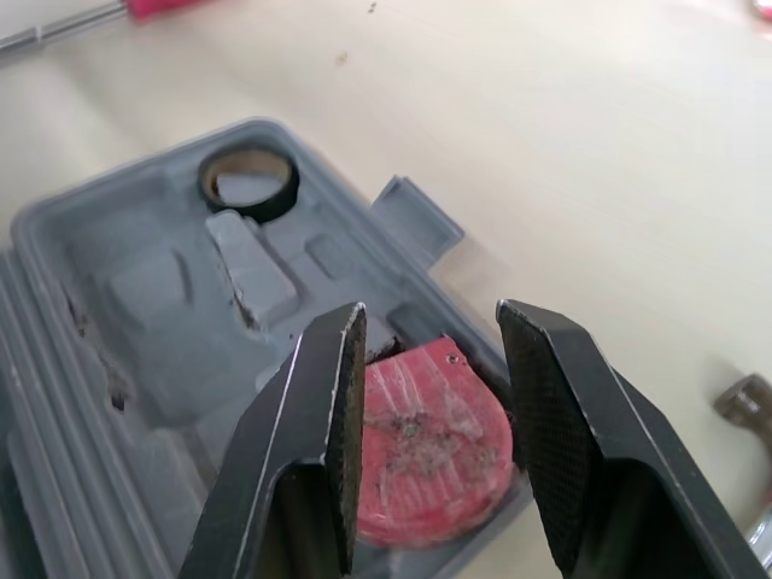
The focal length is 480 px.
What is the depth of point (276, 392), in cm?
6.6
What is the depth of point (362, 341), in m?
0.09
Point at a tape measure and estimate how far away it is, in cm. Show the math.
Pixel: (422, 439)
Edge pixels: (432, 544), (444, 337)
Apparent span = sqrt((444 - 432)^2 + (544 - 337)^2) = 207 px
Physical span: about 6.5 cm
Distance = focal length * physical span / apparent span = 480 * 6.5 / 207 = 15.1 cm
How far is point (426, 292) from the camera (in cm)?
17.6
